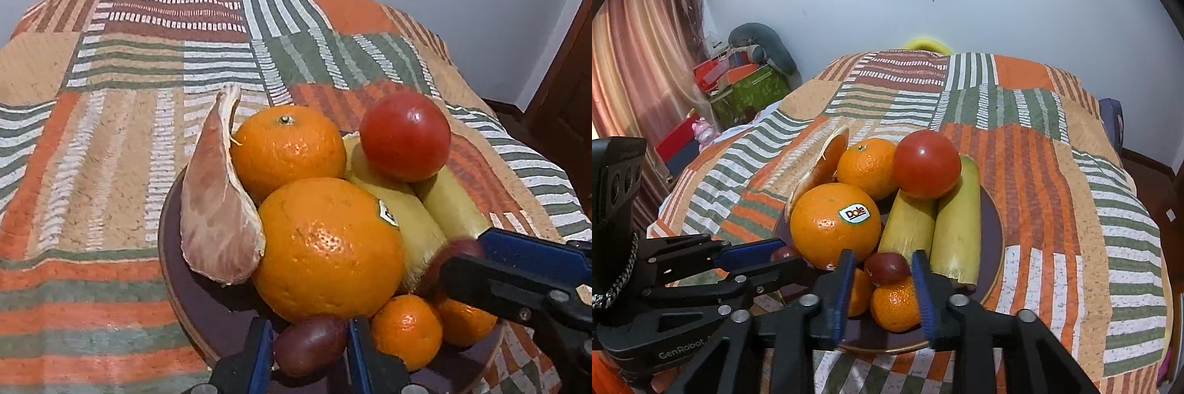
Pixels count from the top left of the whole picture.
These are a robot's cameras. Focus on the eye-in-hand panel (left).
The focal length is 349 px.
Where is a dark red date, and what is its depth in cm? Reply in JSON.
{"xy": [309, 344], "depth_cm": 11.1}
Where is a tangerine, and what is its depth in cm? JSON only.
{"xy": [288, 152], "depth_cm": 16.5}
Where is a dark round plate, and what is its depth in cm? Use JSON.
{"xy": [199, 310], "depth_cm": 13.5}
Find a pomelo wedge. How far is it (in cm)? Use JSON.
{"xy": [218, 213], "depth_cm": 13.4}
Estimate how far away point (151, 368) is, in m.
0.129
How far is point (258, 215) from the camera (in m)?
0.126
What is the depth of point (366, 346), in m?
0.099
